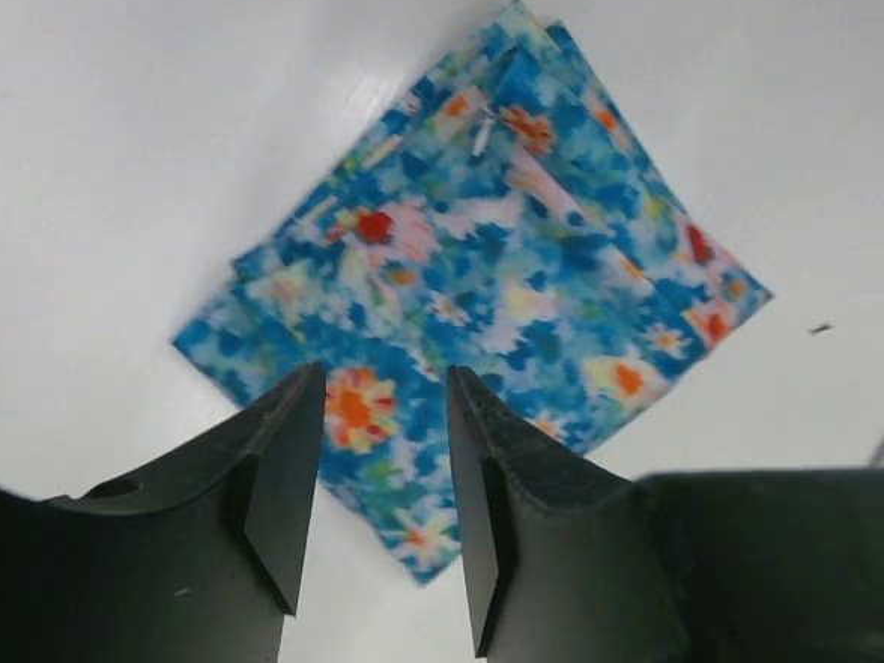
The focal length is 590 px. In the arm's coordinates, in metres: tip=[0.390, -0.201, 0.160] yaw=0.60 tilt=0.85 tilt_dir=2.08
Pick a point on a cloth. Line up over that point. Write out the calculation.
Cloth: pixel (498, 230)
Going straight down, the gripper lands at: (368, 335)
Gap right in the picture: about 0.059 m
Gap up in the picture: about 0.047 m
Picture right, in the arm's axes = (cos(yaw), sin(yaw)) = (cos(0.60), sin(0.60)) = (0.825, 0.565)
Picture up, in the arm's axes = (-sin(yaw), cos(yaw)) = (-0.565, 0.825)
Move = gap right * picture right + gap up * picture up = 0.059 * (0.825, 0.565) + 0.047 * (-0.565, 0.825) = (0.022, 0.072) m
Goal = tip + move = (0.390, -0.201) + (0.022, 0.072) = (0.412, -0.129) m
Distance to move = sqrt(0.022^2 + 0.072^2) = 0.075 m
Lined up already (within 0.02 m)? 0.075 >= 0.02, so no
